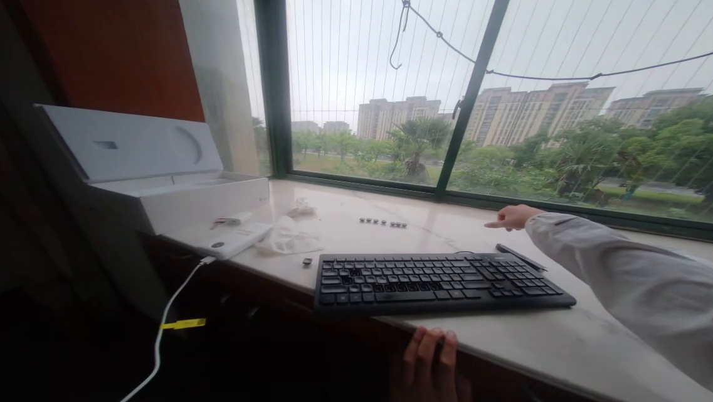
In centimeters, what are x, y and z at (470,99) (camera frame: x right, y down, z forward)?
(40.1, -46.9, 69.0)

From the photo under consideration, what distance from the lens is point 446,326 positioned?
0.25m

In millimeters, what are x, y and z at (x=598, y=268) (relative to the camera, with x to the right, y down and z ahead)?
(329, 121, 253)

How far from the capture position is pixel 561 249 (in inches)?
11.59

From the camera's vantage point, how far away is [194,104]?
64.6 centimetres

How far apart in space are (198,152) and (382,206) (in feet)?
2.31

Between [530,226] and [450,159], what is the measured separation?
1.758 ft

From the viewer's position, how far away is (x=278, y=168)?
46.49 inches

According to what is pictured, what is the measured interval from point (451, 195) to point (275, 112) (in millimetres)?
1044

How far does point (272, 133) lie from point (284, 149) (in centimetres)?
11.8

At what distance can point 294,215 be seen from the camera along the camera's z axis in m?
0.62

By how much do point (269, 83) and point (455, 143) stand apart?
96.7 cm

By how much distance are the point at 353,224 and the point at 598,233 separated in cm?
48.5

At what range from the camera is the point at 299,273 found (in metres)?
0.35

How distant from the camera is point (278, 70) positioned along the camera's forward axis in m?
0.96

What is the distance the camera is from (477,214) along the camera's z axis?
31.67 inches

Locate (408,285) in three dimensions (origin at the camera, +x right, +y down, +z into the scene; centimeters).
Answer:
(8.6, 18.4, 31.4)

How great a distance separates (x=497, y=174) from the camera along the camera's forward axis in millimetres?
4483
